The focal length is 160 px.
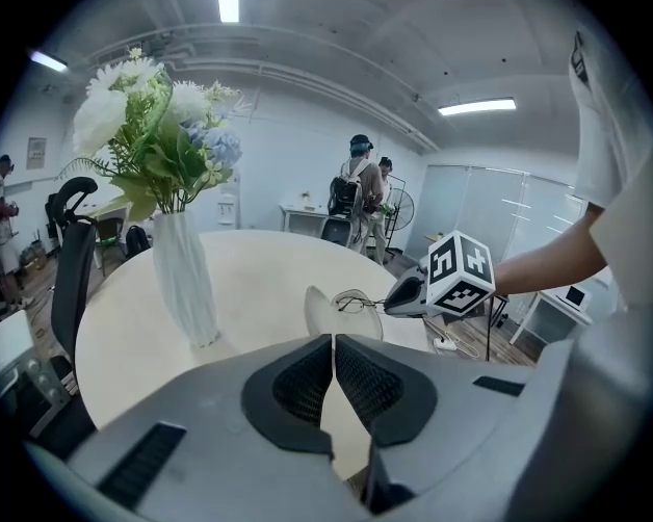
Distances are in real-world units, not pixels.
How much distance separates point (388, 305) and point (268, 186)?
263.1 cm

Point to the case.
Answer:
(329,312)

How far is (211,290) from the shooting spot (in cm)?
20.2

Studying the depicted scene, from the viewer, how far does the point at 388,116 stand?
2079 millimetres

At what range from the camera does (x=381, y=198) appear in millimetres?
1464

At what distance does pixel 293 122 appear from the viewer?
202.3 cm

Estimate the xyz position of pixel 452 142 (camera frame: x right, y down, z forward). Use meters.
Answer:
(2.745, -2.575, 2.350)

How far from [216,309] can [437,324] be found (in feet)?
6.16

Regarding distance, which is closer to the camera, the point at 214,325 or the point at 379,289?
the point at 214,325

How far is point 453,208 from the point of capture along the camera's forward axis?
259.3 centimetres

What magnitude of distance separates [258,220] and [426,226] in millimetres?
3521

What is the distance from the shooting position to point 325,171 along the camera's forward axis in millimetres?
2548

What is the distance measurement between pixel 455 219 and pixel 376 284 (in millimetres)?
3321

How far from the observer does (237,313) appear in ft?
0.97

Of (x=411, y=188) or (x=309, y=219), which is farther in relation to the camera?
(x=411, y=188)

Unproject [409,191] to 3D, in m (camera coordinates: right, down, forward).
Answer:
(1.975, -1.658, 3.318)

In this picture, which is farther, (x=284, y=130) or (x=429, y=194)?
(x=429, y=194)

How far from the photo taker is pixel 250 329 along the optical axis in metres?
0.27
